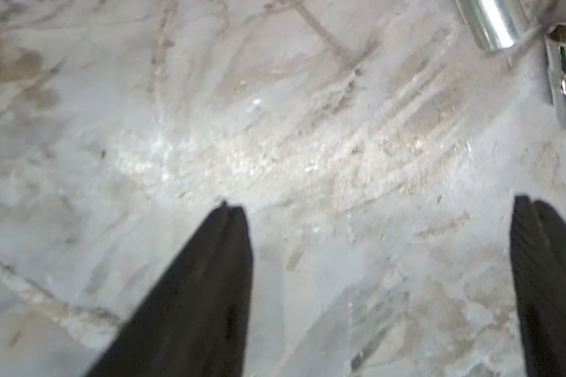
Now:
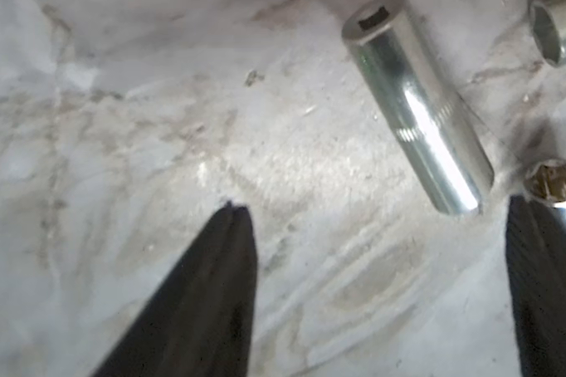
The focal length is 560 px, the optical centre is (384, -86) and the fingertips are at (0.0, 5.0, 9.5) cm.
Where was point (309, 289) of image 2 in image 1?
[370, 128]
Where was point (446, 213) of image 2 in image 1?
[486, 55]
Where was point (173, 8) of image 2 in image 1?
out of view
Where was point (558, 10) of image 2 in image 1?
out of view
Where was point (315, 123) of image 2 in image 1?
out of view
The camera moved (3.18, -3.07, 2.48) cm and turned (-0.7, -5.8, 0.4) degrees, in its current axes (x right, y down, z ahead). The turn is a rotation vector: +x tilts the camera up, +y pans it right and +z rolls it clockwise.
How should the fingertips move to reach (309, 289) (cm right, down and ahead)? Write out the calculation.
Same point in image 1: (370, 128)
Lens distortion: small
Without the rotation = (370, 128) rotated by (0.7, 5.8, -0.4) degrees = (428, 121)
Parallax in y = 121 − 289 = -168 px
Pixels from centre = 121 − (-86) = 207 px
Depth = (focal length × move down − pixels from centre × move ahead) ÷ parallax = (560 × (-3.07) − 207 × 2.48) ÷ (-168) = (-1719.2 − 513.36) ÷ (-168) = -2232.56 ÷ (-168) = 13.3 cm
Right of the camera ≈ -1.8 cm
Down from the camera ≈ 8.3 cm
From the fingertips = (right, down, depth) − fingertips = (-1.8, 8.3, 13.3) − (0.0, 5.0, 9.5) = (-1.8, 3.3, 3.8) cm
If I closed now, would that point be between the fingertips? no
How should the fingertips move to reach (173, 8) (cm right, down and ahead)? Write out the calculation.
Same point in image 1: out of view, so can't triangulate
Estimated depth ≈ 12.2 cm
Right of the camera = (x − centre x) × depth ÷ focal length = (173 − 384) × 12.2 ÷ 560 = -4.6 cm
Down from the camera = (y − centre y) × depth ÷ focal length = (8 − (-86)) × 12.2 ÷ 560 = 2.0 cm
From the fingertips = (right, down, depth) − fingertips = (-4.6, 2.0, 12.2) − (0.0, 5.0, 9.5) = (-4.6, -3.0, 2.7) cm
If I closed now, would that point be between the fingertips? no
